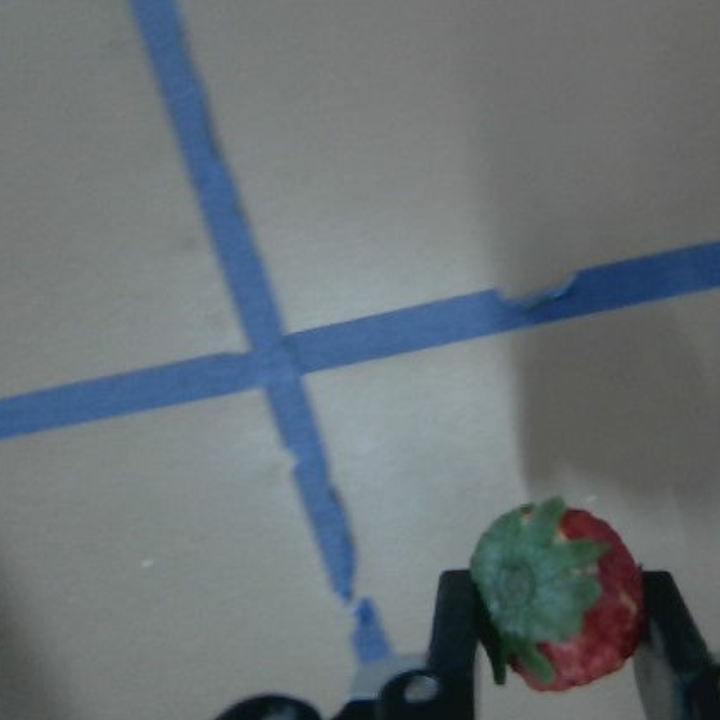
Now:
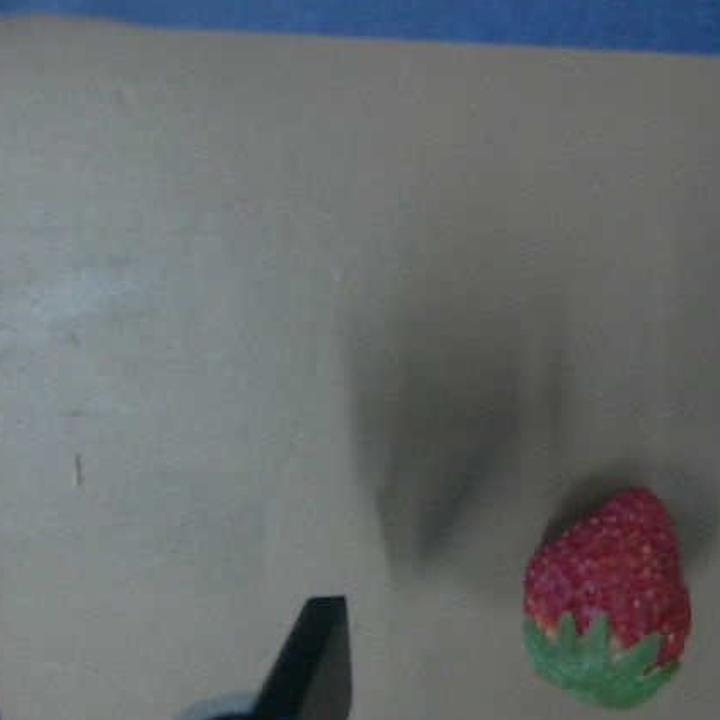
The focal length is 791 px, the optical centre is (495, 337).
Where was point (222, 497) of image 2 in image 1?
out of view
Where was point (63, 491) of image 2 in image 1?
out of view
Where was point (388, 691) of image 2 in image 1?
out of view
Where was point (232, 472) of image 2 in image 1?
out of view
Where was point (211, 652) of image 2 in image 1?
out of view
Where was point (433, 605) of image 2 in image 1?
out of view
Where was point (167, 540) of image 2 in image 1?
out of view
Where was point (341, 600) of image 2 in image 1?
on the gripper
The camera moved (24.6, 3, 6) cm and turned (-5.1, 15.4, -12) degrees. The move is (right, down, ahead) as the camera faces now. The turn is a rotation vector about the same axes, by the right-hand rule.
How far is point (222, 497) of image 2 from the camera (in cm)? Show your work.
Match in image 1: out of view, so can't triangulate
Estimated depth: about 15.8 cm
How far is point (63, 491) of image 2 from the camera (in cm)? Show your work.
Match in image 1: out of view, so can't triangulate
Estimated depth: about 15.4 cm
